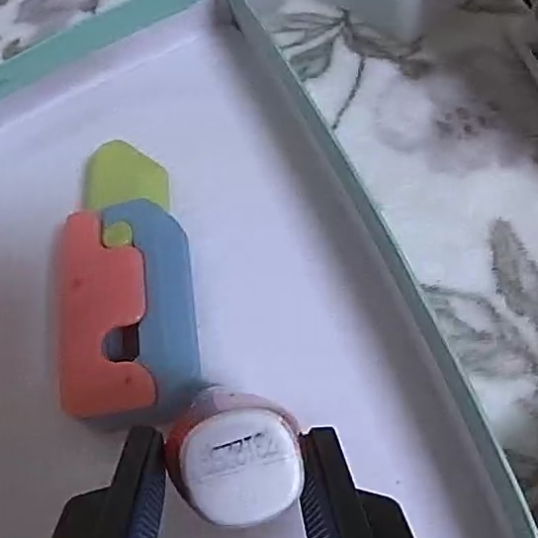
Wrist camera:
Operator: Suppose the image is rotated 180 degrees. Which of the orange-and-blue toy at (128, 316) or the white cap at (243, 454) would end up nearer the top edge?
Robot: the white cap
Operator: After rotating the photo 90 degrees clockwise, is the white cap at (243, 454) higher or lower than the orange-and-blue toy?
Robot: lower
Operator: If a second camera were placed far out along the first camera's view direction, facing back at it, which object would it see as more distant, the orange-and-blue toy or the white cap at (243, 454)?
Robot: the white cap
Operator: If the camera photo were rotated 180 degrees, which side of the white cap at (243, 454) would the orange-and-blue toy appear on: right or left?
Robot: right
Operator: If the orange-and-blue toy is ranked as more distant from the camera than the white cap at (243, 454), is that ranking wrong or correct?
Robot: correct
